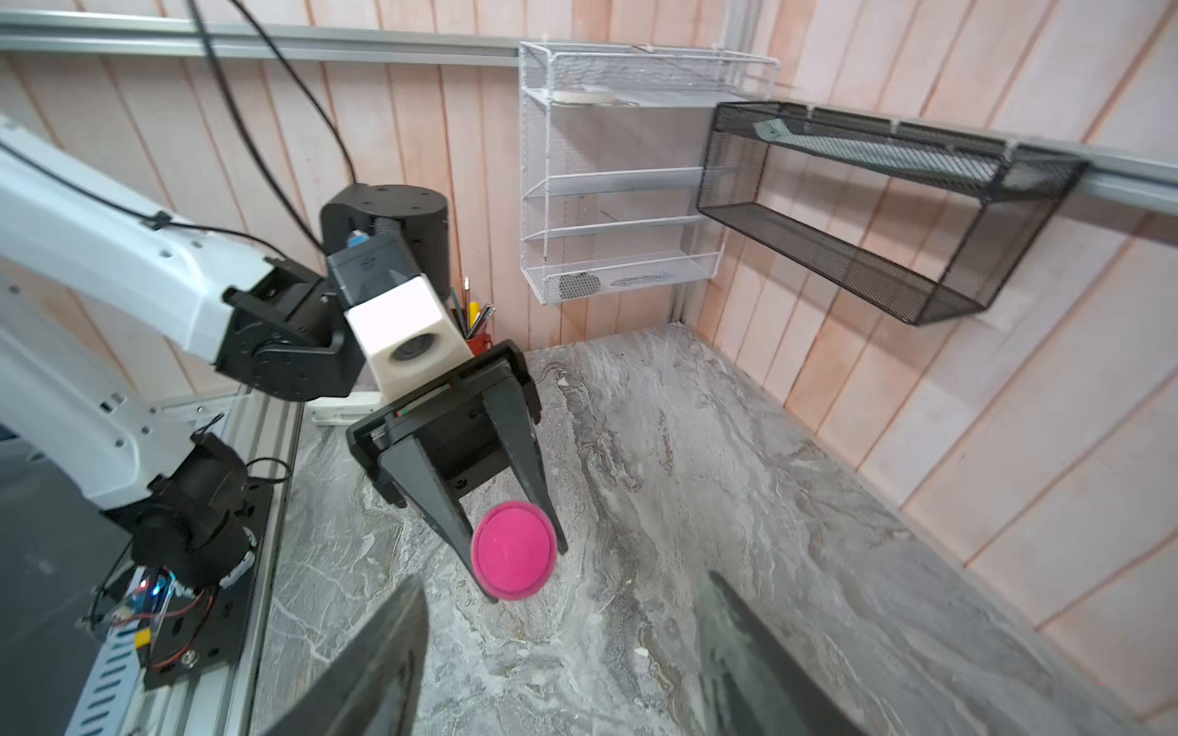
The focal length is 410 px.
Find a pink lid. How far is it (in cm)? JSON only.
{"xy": [513, 545], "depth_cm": 15.8}
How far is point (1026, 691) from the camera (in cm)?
37.3
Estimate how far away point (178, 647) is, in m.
0.372
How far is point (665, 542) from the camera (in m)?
0.479
